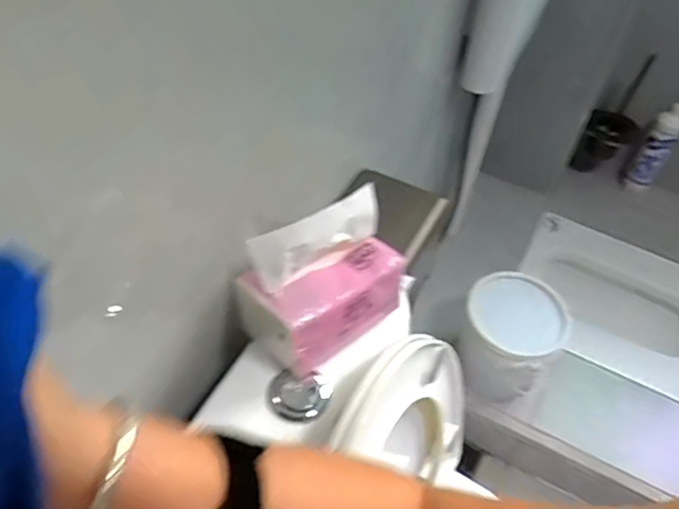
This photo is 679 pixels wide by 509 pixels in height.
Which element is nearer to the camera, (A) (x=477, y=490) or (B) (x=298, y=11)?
(A) (x=477, y=490)

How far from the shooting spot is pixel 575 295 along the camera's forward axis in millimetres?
1720

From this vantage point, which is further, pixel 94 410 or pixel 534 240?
pixel 534 240

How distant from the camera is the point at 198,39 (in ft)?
4.700

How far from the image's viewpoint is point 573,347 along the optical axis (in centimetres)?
143.7

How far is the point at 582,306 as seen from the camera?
1724mm

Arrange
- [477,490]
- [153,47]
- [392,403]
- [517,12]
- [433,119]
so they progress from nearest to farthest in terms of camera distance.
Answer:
[392,403], [477,490], [517,12], [433,119], [153,47]

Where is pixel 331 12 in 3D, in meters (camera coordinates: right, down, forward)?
(-0.016, -0.483, 1.210)

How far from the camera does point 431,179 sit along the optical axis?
1.384 metres

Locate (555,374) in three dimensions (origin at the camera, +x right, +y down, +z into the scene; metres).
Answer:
(0.485, 0.271, 1.361)

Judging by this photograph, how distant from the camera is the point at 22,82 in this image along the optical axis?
631 millimetres

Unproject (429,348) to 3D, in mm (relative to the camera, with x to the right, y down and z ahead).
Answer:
(92, 96, 623)

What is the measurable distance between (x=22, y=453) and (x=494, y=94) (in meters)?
1.136

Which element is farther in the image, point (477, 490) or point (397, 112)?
point (397, 112)

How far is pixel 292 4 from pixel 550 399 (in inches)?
39.53

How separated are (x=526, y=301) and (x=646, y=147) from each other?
2.681 feet

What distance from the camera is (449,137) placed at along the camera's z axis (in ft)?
4.164

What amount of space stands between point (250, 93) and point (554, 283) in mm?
988

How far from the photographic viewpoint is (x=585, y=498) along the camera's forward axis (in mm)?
1313

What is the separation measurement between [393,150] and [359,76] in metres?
0.192

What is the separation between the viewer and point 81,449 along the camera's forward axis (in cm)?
22.7

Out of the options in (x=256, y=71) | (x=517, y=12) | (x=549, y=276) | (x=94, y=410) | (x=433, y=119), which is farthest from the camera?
(x=549, y=276)

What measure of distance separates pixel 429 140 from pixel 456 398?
656 millimetres
